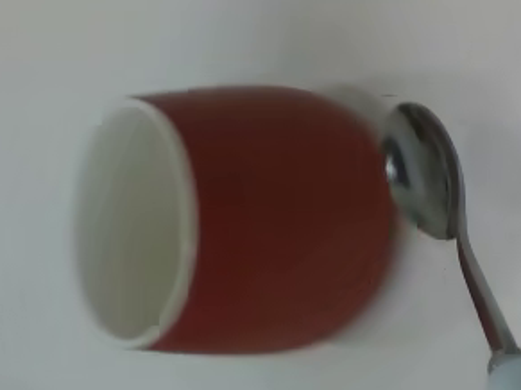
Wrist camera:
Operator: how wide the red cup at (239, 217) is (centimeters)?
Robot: 10.4 centimeters
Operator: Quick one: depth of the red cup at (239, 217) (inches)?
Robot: 12.5 inches
